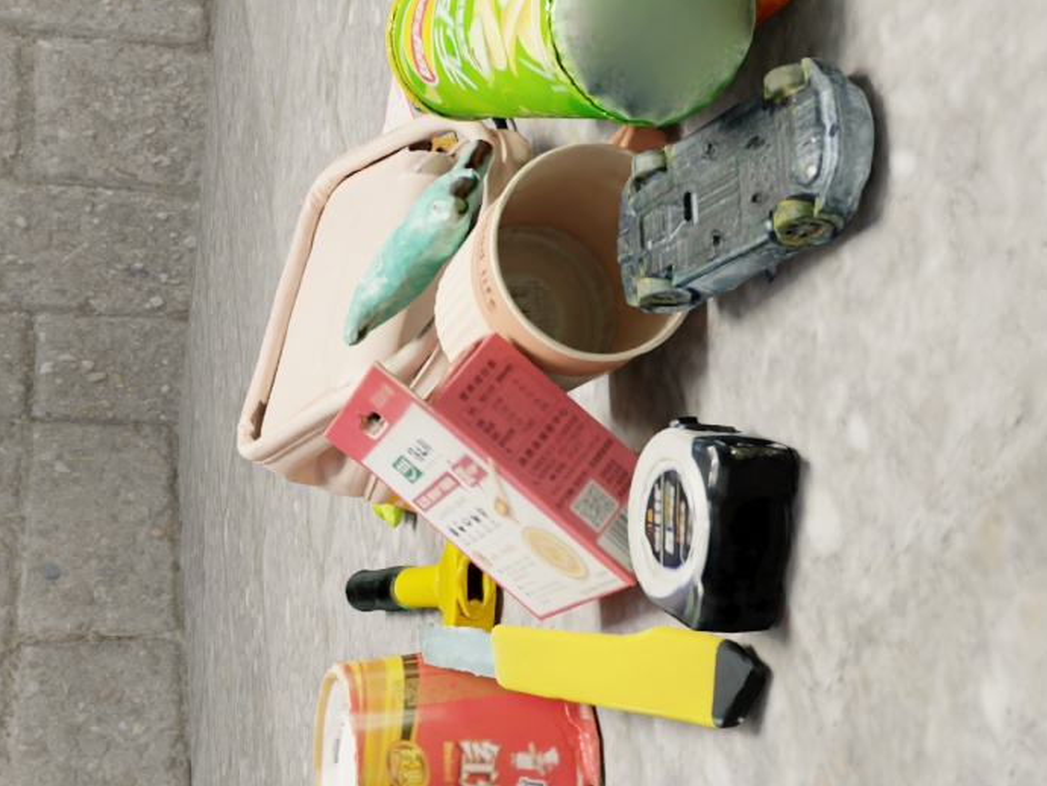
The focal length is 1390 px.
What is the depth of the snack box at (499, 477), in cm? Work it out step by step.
Edge pixels: (374, 366), (632, 586)
True size ≈ 13.7 cm
Size in the image = √((632 − 374)² + (586 − 366)²) = 339 px
Depth = focal length × true size ÷ size in the image = 1390 × 13.7 ÷ 339 = 56.2 cm
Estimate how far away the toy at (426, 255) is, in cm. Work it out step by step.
Edge pixels: (491, 149), (345, 344)
True size ≈ 11.0 cm
Size in the image = √((491 − 345)² + (344 − 149)²) = 244 px
Depth = focal length × true size ÷ size in the image = 1390 × 11.0 ÷ 244 = 62.7 cm
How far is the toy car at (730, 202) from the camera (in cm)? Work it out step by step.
Edge pixels: (620, 270), (872, 110)
True size ≈ 9.8 cm
Size in the image = √((872 − 620)² + (270 − 110)²) = 299 px
Depth = focal length × true size ÷ size in the image = 1390 × 9.8 ÷ 299 = 45.6 cm
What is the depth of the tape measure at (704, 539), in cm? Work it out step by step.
Edge pixels: (715, 425), (715, 632)
True size ≈ 7.1 cm
Size in the image = 632 − 425 = 207 px
Depth = focal length × true size ÷ size in the image = 1390 × 7.1 ÷ 207 = 47.7 cm
